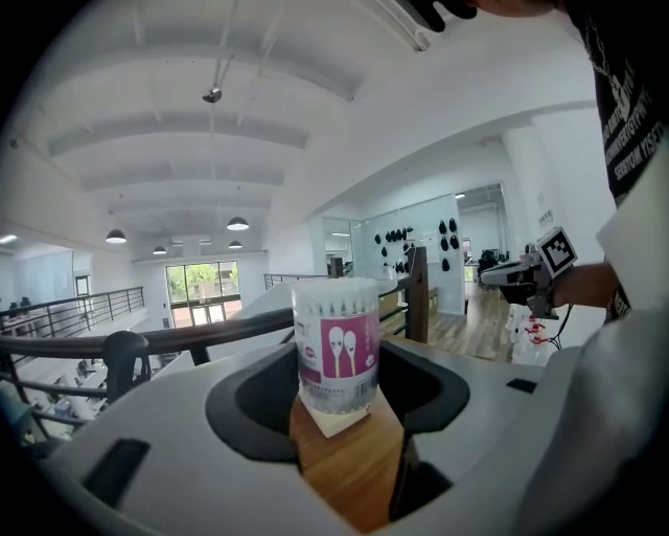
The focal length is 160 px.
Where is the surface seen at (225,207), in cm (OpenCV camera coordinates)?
(-334.9, -179.7, 407.0)

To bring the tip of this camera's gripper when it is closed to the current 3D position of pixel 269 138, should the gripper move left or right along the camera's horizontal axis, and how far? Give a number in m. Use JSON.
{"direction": "left", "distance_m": 1.240}

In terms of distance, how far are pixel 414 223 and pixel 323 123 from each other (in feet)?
8.760

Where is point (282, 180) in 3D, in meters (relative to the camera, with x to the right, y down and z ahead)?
(-1.425, -2.332, 3.842)

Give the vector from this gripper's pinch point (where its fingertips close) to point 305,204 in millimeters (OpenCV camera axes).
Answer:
(-586, -1261, 2807)

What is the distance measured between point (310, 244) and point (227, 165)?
2711mm

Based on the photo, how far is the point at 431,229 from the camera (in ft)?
9.560

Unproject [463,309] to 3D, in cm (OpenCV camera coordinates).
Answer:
(245.7, 81.7, 249.9)

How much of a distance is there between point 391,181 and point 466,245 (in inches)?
170.23

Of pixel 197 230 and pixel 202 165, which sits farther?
pixel 197 230

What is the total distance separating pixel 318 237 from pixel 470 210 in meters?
5.786

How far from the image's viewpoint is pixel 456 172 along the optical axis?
2.282 m

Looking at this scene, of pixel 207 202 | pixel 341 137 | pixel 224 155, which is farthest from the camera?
pixel 207 202

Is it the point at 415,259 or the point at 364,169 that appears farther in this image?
the point at 364,169

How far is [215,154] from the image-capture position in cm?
234.8

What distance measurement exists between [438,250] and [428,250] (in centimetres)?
22.0

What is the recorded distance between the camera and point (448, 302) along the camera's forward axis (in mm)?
2743

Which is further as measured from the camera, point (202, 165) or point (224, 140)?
point (202, 165)

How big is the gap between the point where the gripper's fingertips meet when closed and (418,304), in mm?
1519

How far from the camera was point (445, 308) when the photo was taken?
2.790 meters

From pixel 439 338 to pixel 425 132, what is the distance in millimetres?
2492

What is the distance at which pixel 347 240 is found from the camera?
4.483 m

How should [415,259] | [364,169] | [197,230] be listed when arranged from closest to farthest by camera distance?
[415,259]
[364,169]
[197,230]

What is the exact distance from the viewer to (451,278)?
2.686 metres

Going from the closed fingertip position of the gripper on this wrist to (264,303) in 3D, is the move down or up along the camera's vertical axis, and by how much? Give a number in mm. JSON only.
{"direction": "down", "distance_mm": 408}

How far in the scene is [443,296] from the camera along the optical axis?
2827mm

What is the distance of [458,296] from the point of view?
2588 millimetres
